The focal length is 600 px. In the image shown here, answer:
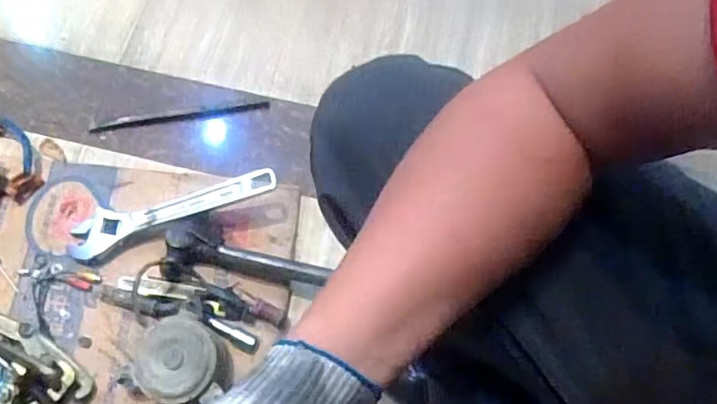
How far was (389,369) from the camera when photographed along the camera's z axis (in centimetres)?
32.1

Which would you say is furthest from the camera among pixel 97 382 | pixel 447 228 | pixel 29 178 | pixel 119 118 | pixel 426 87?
pixel 119 118

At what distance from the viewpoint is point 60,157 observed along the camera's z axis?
820mm

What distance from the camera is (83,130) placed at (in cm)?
85.7

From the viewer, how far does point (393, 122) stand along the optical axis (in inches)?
17.46

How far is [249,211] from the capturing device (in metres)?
0.827

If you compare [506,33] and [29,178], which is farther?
[506,33]

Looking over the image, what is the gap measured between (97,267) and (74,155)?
0.613 ft

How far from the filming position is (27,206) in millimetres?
767

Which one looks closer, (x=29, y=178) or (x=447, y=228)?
(x=447, y=228)

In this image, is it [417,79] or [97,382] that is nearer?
[417,79]

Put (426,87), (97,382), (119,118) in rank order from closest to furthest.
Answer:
(426,87) < (97,382) < (119,118)

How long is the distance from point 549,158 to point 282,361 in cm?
18.5

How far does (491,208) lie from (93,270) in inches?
23.22

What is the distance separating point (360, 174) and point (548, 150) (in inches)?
5.08

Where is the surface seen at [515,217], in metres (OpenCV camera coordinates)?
(0.086, 0.009, 0.351)

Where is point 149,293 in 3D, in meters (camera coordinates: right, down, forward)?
(-0.270, 0.118, 0.737)

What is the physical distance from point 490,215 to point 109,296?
563 mm

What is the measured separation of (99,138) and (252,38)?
0.305 m

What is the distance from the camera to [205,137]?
0.877 meters

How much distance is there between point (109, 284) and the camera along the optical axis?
2.441 ft

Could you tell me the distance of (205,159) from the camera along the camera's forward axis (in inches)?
34.06

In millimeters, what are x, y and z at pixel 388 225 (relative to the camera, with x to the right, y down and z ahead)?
(16, 13, 343)
